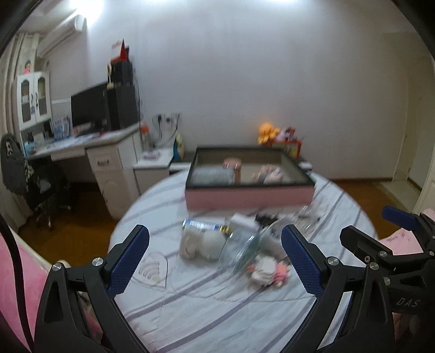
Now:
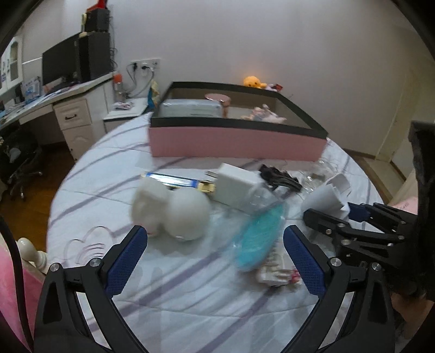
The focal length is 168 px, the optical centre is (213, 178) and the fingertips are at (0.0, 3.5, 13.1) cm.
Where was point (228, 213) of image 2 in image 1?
[237, 244]
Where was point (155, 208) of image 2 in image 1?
[194, 241]
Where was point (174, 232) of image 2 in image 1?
[205, 255]
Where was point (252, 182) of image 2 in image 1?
[250, 224]
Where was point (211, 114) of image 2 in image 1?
[227, 182]
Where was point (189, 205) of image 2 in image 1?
[213, 239]
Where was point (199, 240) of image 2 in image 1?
[219, 260]
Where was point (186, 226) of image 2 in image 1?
[212, 251]
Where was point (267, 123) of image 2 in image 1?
[266, 185]
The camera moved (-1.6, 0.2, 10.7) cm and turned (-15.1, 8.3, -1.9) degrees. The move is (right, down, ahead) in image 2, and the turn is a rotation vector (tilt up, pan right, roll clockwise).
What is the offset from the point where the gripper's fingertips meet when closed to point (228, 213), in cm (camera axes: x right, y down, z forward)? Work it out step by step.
Same point in image 1: (237, 244)
Lens distortion: too large to triangulate
Depth by eye ≈ 16.2 cm
Right of the camera = (x − centre x) × depth ÷ focal length = (228 − 213) × 16.2 ÷ 168 = 1.4 cm
Down from the camera = (y − centre y) × depth ÷ focal length = (213 − 178) × 16.2 ÷ 168 = 3.4 cm
Offset = (right, down, depth) − fingertips = (1.4, 3.4, 16.2) − (0.0, 3.5, 13.1) = (1.4, -0.1, 3.1) cm
Between the fingers? no
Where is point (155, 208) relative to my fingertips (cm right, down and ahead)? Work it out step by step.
Same point in image 1: (194, 241)
Lens distortion: too large to triangulate
Depth by eye ≈ 11.7 cm
Right of the camera ≈ -4.3 cm
Down from the camera ≈ 2.2 cm
Offset = (right, down, depth) − fingertips = (-4.3, 2.2, 11.7) − (0.0, 3.5, 13.1) = (-4.3, -1.3, -1.4) cm
Between the fingers? maybe
